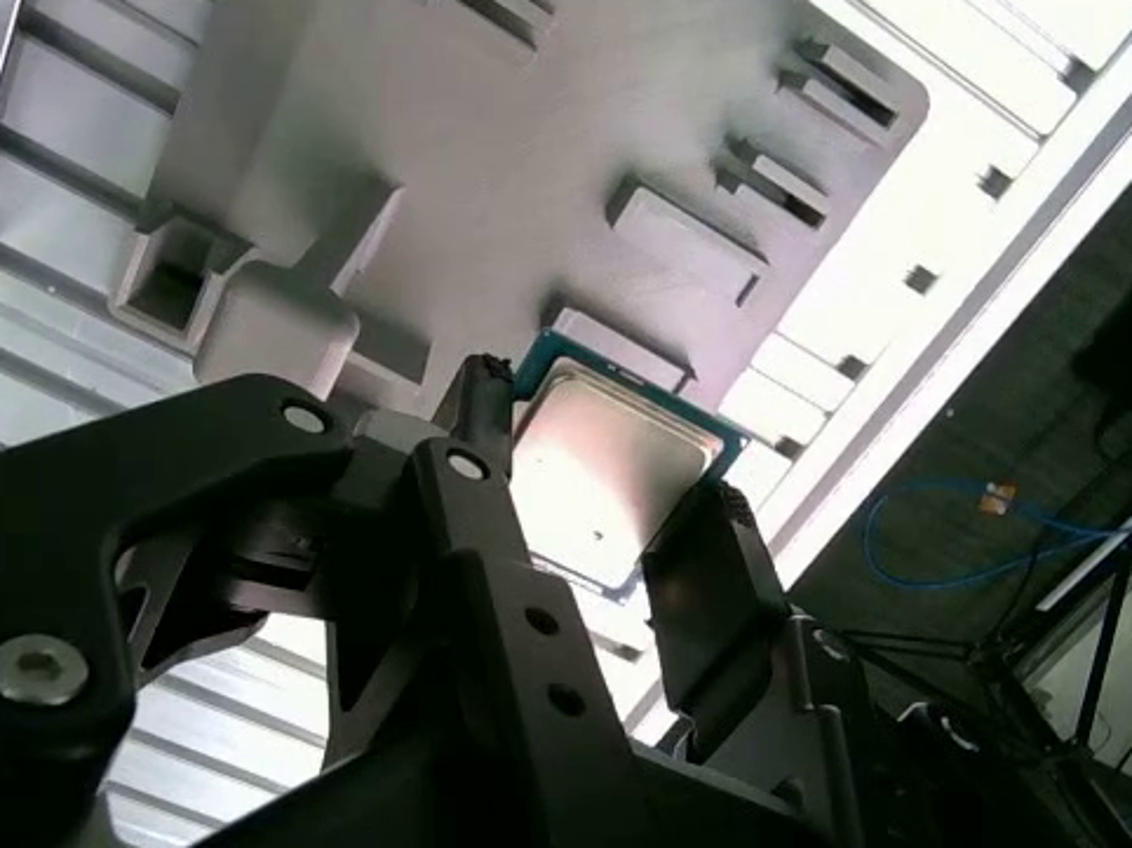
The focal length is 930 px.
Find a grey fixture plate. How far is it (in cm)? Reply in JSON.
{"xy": [517, 116], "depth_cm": 30.7}
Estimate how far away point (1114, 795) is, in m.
1.519
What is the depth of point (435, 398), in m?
0.357
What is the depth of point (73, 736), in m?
0.063
